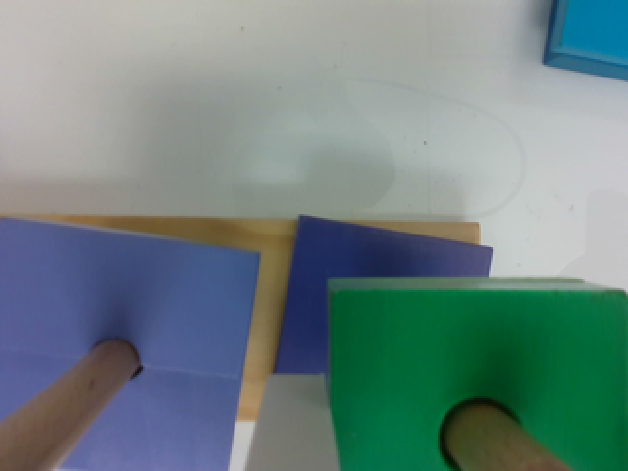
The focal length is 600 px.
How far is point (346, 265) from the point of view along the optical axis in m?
0.242

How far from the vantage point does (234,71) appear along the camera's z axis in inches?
10.67

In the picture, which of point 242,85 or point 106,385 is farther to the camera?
point 242,85

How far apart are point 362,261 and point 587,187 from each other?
121 millimetres

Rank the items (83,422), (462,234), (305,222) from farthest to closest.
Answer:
(462,234)
(305,222)
(83,422)

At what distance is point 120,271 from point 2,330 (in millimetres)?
38

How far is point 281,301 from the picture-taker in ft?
0.833

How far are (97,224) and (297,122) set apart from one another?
0.098 m

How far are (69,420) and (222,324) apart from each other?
2.62 inches

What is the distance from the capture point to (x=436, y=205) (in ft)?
0.915

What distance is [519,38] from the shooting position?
11.01 inches

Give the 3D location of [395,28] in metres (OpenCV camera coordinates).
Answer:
(0.036, -0.094, 0.276)

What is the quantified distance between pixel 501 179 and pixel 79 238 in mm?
188

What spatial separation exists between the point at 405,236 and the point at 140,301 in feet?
0.360

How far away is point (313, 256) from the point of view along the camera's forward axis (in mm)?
241

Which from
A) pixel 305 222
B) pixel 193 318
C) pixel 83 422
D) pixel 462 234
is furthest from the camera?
pixel 462 234

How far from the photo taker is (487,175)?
280 millimetres

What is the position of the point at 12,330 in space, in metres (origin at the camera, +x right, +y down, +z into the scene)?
(-0.089, 0.028, 0.179)

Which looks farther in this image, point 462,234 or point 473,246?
point 462,234

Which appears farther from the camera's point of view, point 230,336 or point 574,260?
point 574,260

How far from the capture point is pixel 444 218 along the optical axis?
27.9 centimetres

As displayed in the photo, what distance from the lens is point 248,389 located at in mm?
255

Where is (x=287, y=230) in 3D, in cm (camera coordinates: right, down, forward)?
(-1.2, -0.2, 25.7)
